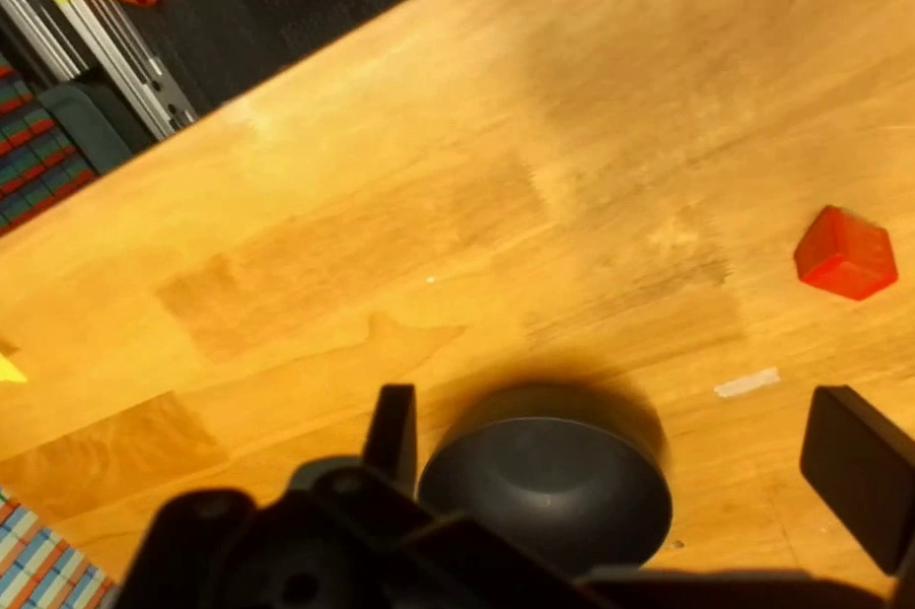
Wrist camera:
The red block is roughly 54 mm across.
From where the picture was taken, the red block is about 384 mm away.
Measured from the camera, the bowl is 554 mm away.
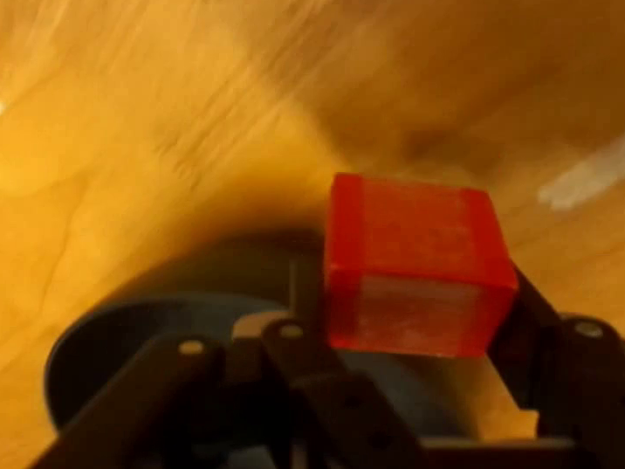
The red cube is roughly 44 mm across.
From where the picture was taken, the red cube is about 157 mm away.
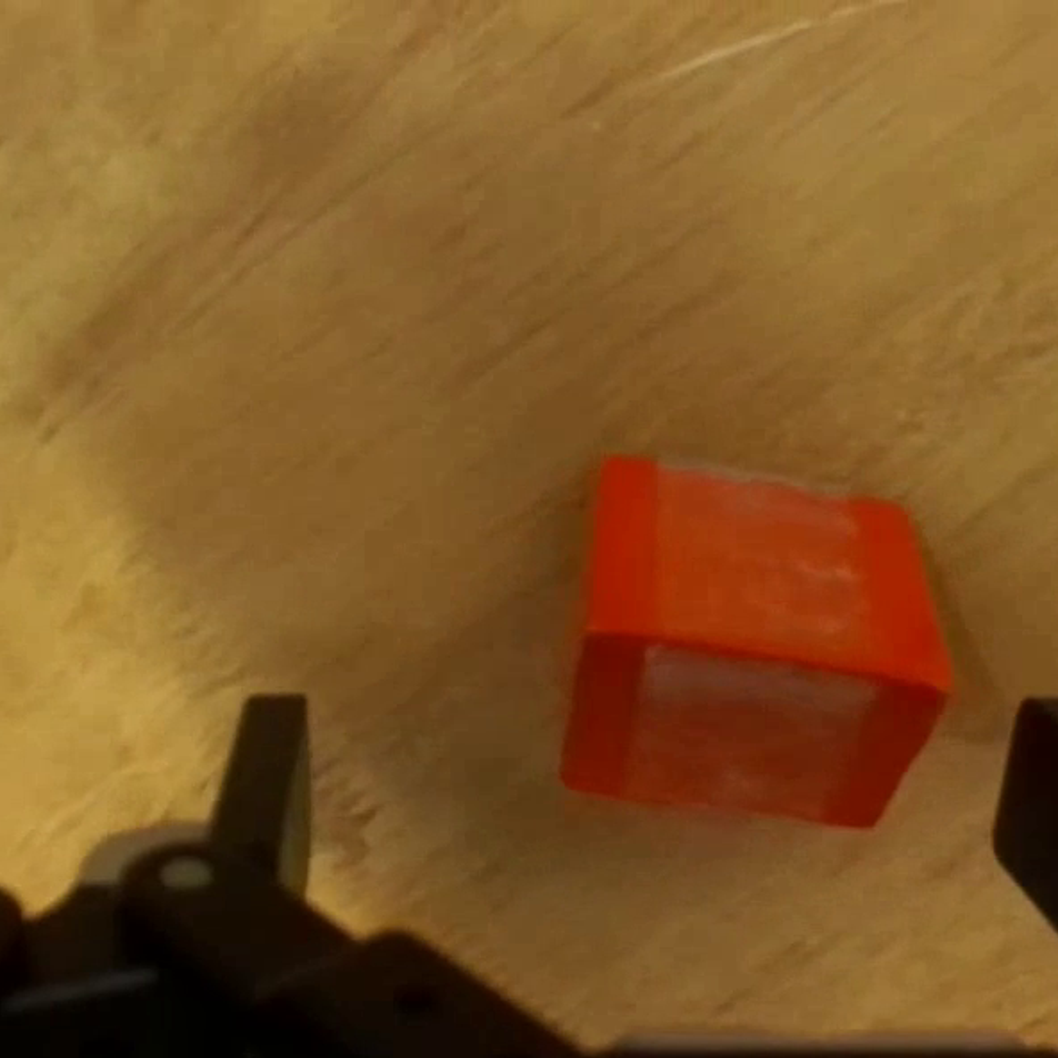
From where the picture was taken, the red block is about 144 mm away.
